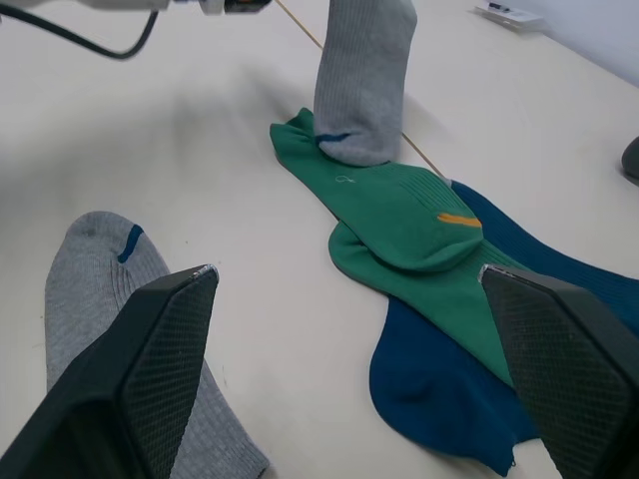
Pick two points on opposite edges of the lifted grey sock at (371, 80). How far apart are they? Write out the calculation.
Real size: about 7.6 cm
Endpoints: (318, 74), (403, 85)
Size in pixels = sqrt((403 - 318)^2 + (85 - 74)^2) = 86 px
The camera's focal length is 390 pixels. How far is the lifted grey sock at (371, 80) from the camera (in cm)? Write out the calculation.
Depth = focal length * real size / size in pixels = 390 * 7.6 / 86 = 34.5 cm
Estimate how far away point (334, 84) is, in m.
0.33
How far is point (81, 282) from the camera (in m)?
0.23
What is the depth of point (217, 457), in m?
0.17
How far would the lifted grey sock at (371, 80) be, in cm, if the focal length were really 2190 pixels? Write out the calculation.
Depth = focal length * real size / size in pixels = 2190 * 7.6 / 86 = 193.5 cm
